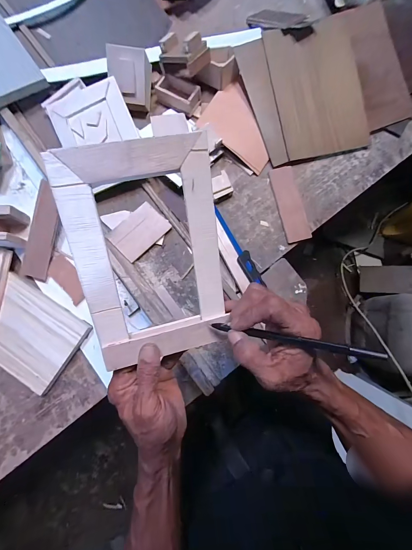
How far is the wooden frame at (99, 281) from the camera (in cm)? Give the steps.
Endpoints: (105, 143), (134, 365)
Actual span ≈ 21.2 cm
Span in the image = √((134 − 105)² + (365 − 143)²) = 224 px
Focal length ≈ 260 px
Depth = focal length × actual span ÷ span in the image = 260 × 21.2 ÷ 224 = 24.6 cm
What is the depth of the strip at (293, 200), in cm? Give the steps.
Endpoints: (279, 167), (300, 241)
Actual span ≈ 16.0 cm
Span in the image = √((300 − 279)² + (241 − 167)²) = 77 px
Depth = focal length × actual span ÷ span in the image = 260 × 16.0 ÷ 77 = 54.0 cm
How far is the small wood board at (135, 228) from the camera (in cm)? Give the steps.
Endpoints: (120, 252), (161, 215)
Actual span ≈ 11.0 cm
Span in the image = √((161 − 120)² + (252 − 215)²) = 55 px
Depth = focal length × actual span ÷ span in the image = 260 × 11.0 ÷ 55 = 52.0 cm
